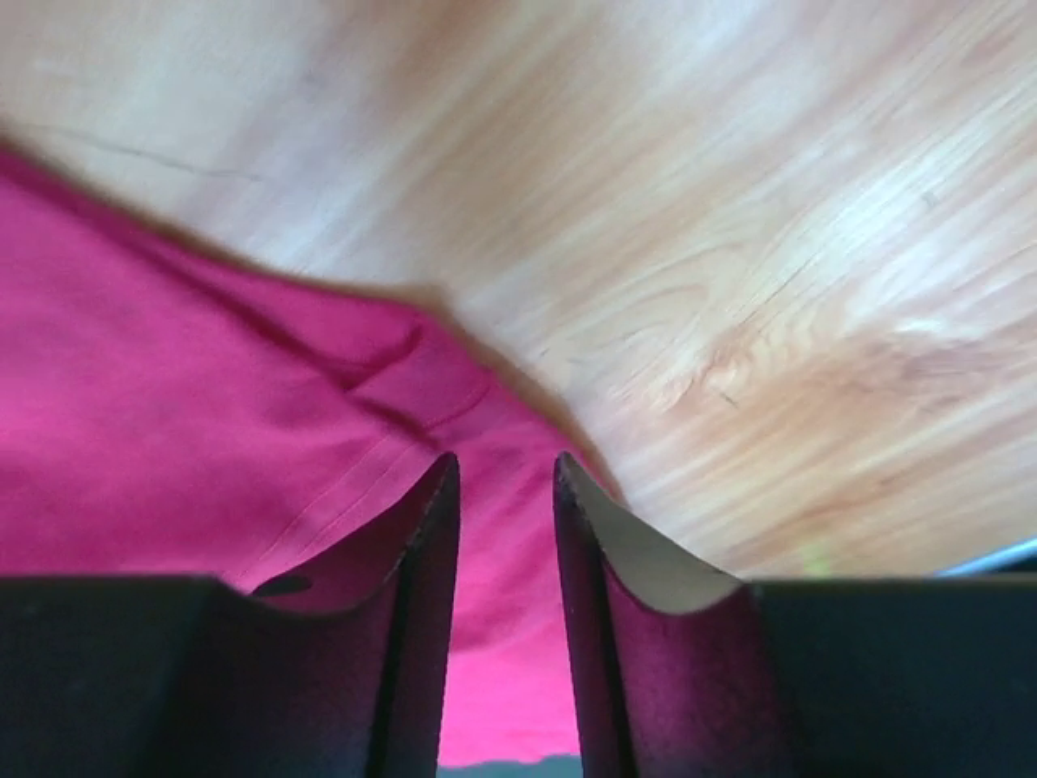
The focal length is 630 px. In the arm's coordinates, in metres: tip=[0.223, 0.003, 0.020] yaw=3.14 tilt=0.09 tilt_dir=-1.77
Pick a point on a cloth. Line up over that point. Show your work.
Cloth: pixel (211, 417)
Spot straight below the gripper: (506, 429)
Error right in the image: about -0.071 m
Error up in the image: about 0.008 m
Image right, in the arm's axes = (cos(yaw), sin(yaw)) = (cos(3.14), sin(3.14)) = (-1.000, 0.002)
Image up, in the arm's axes = (-sin(yaw), cos(yaw)) = (-0.002, -1.000)
Move = error right * image right + error up * image up = -0.071 * (-1.000, 0.002) + 0.008 * (-0.002, -1.000) = (0.071, -0.008) m
New position = tip + move = (0.223, 0.003) + (0.071, -0.008) = (0.294, -0.005) m
Length of the move = sqrt(0.071^2 + (-0.008)^2) = 0.071 m
Lined up already (within 0.02 m)? 0.071 >= 0.02, so no
